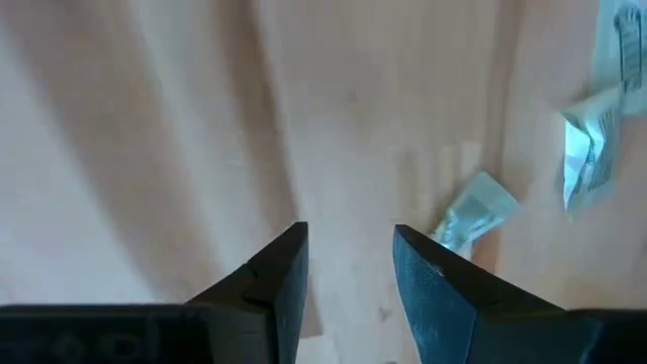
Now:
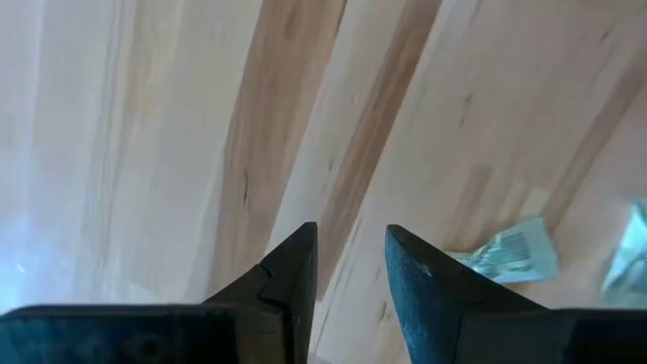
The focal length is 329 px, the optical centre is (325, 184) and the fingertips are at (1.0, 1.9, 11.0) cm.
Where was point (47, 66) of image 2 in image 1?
out of view
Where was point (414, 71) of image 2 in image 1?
[274, 98]
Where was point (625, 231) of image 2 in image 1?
[565, 139]
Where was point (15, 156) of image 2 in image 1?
out of view
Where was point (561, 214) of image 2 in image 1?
[500, 156]
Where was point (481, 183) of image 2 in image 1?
[411, 165]
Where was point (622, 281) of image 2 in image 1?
[579, 185]
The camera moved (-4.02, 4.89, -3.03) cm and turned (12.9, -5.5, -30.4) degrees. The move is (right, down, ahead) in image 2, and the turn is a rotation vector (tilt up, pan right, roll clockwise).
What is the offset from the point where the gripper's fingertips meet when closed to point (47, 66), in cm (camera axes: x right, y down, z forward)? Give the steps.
Match in image 1: out of view, so can't triangulate
Depth by eye ≈ 20.5 cm
Right of the camera ≈ -17.7 cm
Down from the camera ≈ -7.5 cm
Offset = (right, down, depth) − fingertips = (-17.7, -7.5, 20.5) − (1.0, 1.9, 11.0) = (-18.7, -9.4, 9.5) cm
Is that point where the fingertips would close? no
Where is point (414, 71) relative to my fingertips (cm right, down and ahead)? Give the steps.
Match in image 1: (274, 98)
Lens distortion: small
With the camera's turn undone = (274, 98) rotated by (-12.9, 5.5, 30.4) degrees = (335, 166)
Shift in y = 166 − 71 = 95 px
Pixels from centre = 166 − 184 = -18 px
Depth = (focal length × move down − pixels from centre × move ahead) / shift = (329 × 4.89 − (-18) × (-3.03)) / 95 = (1608.81 − 54.54) / 95 = 1554.27 / 95 = 16.4 cm
Right of the camera = (x − centre x) × depth / focal length = (414 − 325) × 16.4 / 329 = 4.4 cm
Down from the camera = (y − centre y) × depth / focal length = (71 − 184) × 16.4 / 329 = -5.6 cm
Offset = (right, down, depth) − fingertips = (4.4, -5.6, 16.4) − (1.0, 1.9, 11.0) = (3.4, -7.5, 5.4) cm
Is that point where the fingertips would close? no
